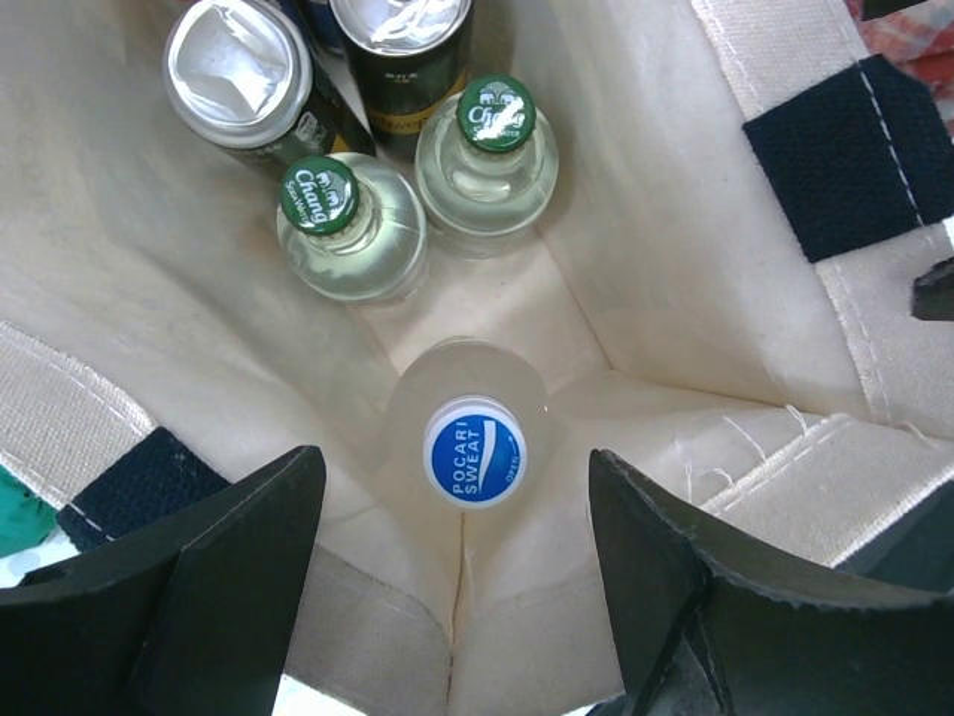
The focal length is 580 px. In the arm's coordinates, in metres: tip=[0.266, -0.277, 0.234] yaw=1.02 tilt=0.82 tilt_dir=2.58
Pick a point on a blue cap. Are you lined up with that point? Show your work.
Blue cap: at (474, 446)
Going straight down, the gripper lands at: (455, 449)
Error right in the picture ~ 0.005 m
Error up in the picture ~ 0.001 m
Picture right, in the arm's axes = (cos(yaw), sin(yaw)) = (cos(1.02), sin(1.02)) = (0.523, 0.852)
Picture up, in the arm's axes = (-sin(yaw), cos(yaw)) = (-0.852, 0.523)
Move = error right * picture right + error up * picture up = 0.005 * (0.523, 0.852) + 0.001 * (-0.852, 0.523) = (0.002, 0.005) m
Target = tip + move = (0.266, -0.277) + (0.002, 0.005) = (0.268, -0.272) m
Distance to move = sqrt(0.002**2 + 0.005**2) = 0.005 m
Lined up (within 0.02 m)? 0.005 < 0.02, so yes
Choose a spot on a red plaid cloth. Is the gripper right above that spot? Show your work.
Red plaid cloth: at (915, 36)
Going straight down, the gripper lands at: (455, 449)
Error right in the picture ~ 0.265 m
Error up in the picture ~ 0.212 m
Picture right, in the arm's axes = (cos(yaw), sin(yaw)) = (cos(1.02), sin(1.02)) = (0.523, 0.852)
Picture up, in the arm's axes = (-sin(yaw), cos(yaw)) = (-0.852, 0.523)
Move = error right * picture right + error up * picture up = 0.265 * (0.523, 0.852) + 0.212 * (-0.852, 0.523) = (-0.042, 0.337) m
Target = tip + move = (0.266, -0.277) + (-0.042, 0.337) = (0.224, 0.060) m
Distance to move = sqrt((-0.042)**2 + 0.337**2) = 0.340 m
Lined up (within 0.02 m)? 0.340 >= 0.02, so no
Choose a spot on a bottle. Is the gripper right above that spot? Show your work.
Bottle: at (488, 160)
Going straight down, the gripper lands at: (455, 449)
Error right in the picture ~ 0.010 m
Error up in the picture ~ 0.094 m
Picture right, in the arm's axes = (cos(yaw), sin(yaw)) = (cos(1.02), sin(1.02)) = (0.523, 0.852)
Picture up, in the arm's axes = (-sin(yaw), cos(yaw)) = (-0.852, 0.523)
Move = error right * picture right + error up * picture up = 0.010 * (0.523, 0.852) + 0.094 * (-0.852, 0.523) = (-0.075, 0.058) m
Target = tip + move = (0.266, -0.277) + (-0.075, 0.058) = (0.191, -0.219) m
Distance to move = sqrt((-0.075)**2 + 0.058**2) = 0.095 m
Lined up (within 0.02 m)? 0.095 >= 0.02, so no
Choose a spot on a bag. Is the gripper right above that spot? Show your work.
Bag: at (707, 309)
Going straight down, the gripper lands at: (455, 449)
Error right in the picture ~ 0.082 m
Error up in the picture ~ 0.041 m
Picture right, in the arm's axes = (cos(yaw), sin(yaw)) = (cos(1.02), sin(1.02)) = (0.523, 0.852)
Picture up, in the arm's axes = (-sin(yaw), cos(yaw)) = (-0.852, 0.523)
Move = error right * picture right + error up * picture up = 0.082 * (0.523, 0.852) + 0.041 * (-0.852, 0.523) = (0.008, 0.091) m
Target = tip + move = (0.266, -0.277) + (0.008, 0.091) = (0.274, -0.186) m
Distance to move = sqrt(0.008**2 + 0.091**2) = 0.091 m
Lined up (within 0.02 m)? 0.091 >= 0.02, so no
